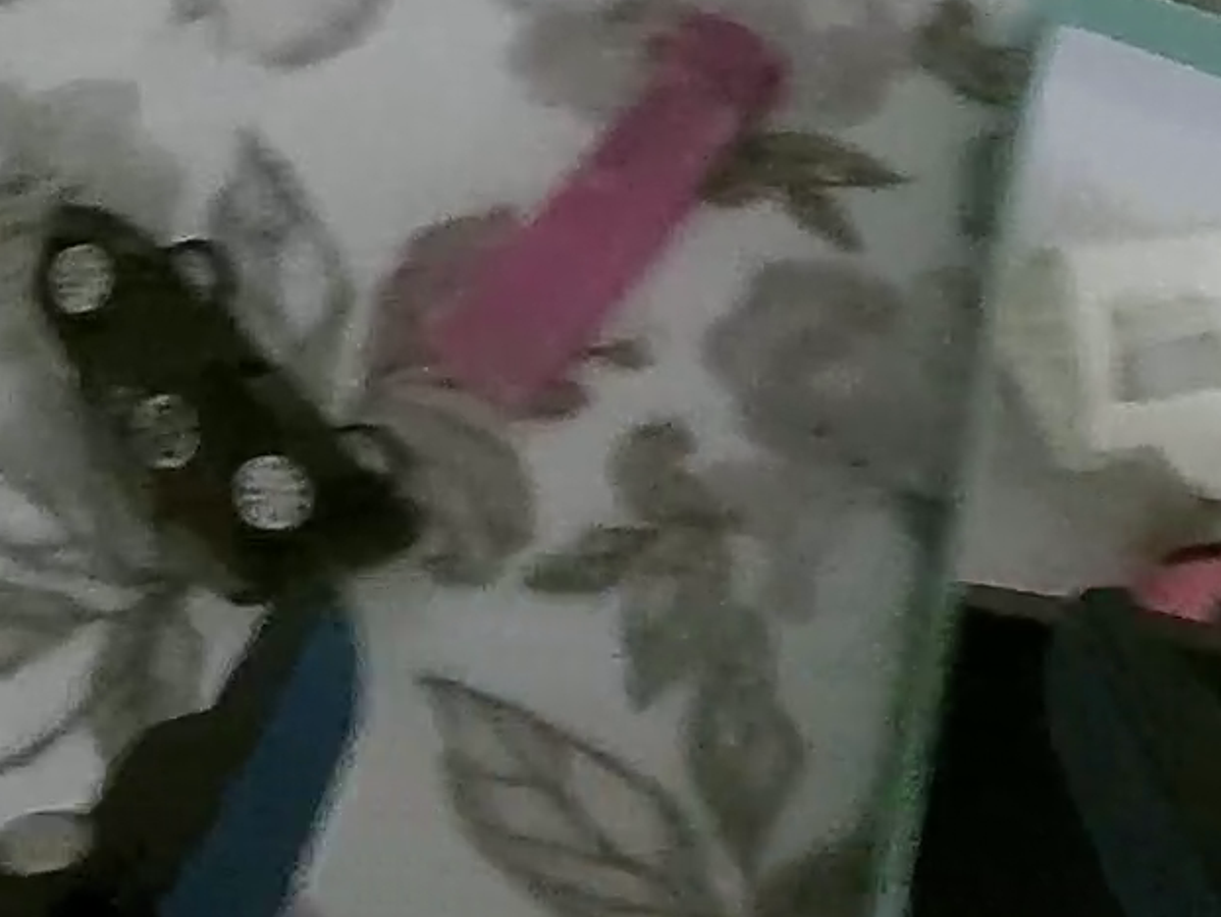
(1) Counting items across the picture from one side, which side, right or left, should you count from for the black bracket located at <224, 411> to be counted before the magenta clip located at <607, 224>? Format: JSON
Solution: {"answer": "left"}
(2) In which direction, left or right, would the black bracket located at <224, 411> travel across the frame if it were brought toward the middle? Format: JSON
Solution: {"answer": "right"}
